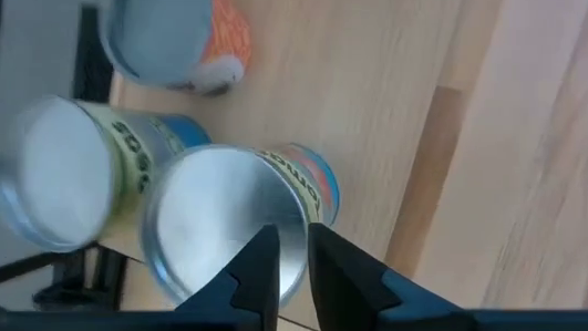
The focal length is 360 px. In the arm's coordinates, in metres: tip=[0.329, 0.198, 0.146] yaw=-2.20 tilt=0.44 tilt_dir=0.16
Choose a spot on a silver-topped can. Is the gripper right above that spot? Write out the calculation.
Silver-topped can: pixel (222, 227)
Where the gripper would land: (320, 215)
Gap right in the picture ≈ -0.029 m
Gap up in the picture ≈ 0.000 m
Picture right, in the arm's axes = (cos(yaw), sin(yaw)) = (cos(-2.20), sin(-2.20)) = (-0.589, -0.808)
Picture up, in the arm's axes = (-sin(yaw), cos(yaw)) = (0.808, -0.589)
Move = gap right × picture right + gap up × picture up = -0.029 × (-0.589, -0.808) + 0.000 × (0.808, -0.589) = (0.017, 0.023) m
Target = tip + move = (0.329, 0.198) + (0.017, 0.023) = (0.346, 0.221) m
Distance to move = √(0.017² + 0.023²) = 0.029 m
Lined up (within 0.02 m)? 0.029 ≥ 0.02, so no
